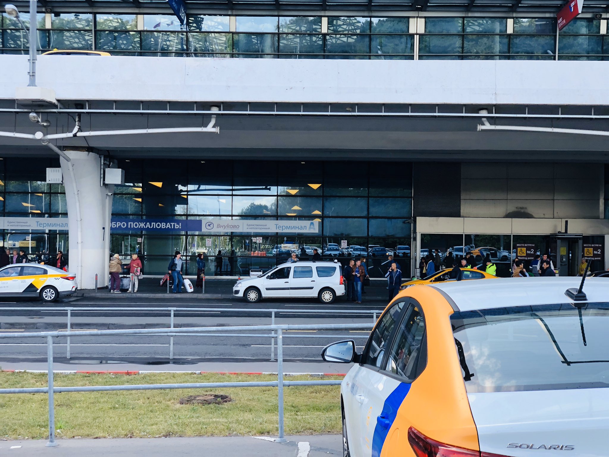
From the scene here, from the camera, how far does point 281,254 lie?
104ft

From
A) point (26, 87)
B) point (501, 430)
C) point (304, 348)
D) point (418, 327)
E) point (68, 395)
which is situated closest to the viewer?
point (501, 430)

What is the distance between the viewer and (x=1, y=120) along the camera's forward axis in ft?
72.0

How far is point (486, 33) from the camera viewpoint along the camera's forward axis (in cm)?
2878

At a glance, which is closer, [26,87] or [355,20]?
[26,87]

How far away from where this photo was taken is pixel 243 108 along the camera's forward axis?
810 inches

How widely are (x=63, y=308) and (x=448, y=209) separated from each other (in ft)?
78.4

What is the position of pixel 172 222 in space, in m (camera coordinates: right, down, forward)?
(-7.12, -0.30, 31.70)

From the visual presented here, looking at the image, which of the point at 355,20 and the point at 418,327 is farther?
the point at 355,20

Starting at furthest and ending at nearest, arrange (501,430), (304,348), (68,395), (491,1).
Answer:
(491,1) > (304,348) > (68,395) > (501,430)

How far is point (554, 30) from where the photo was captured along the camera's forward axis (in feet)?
94.0

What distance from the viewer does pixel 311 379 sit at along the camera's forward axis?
845cm

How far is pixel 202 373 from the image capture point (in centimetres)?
910

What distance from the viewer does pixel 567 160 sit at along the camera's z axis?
26625 millimetres

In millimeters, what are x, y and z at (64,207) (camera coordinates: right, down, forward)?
(-12967, -1151, 31859)

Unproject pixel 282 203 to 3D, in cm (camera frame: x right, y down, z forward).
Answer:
(-120, -136, 3194)

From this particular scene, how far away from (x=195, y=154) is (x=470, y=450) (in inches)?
1043

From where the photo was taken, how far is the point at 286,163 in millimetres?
31969

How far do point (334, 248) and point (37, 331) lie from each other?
65.1 ft

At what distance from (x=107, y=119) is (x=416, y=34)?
15616 mm

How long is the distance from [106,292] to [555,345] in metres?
23.7

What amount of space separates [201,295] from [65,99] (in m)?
9.04
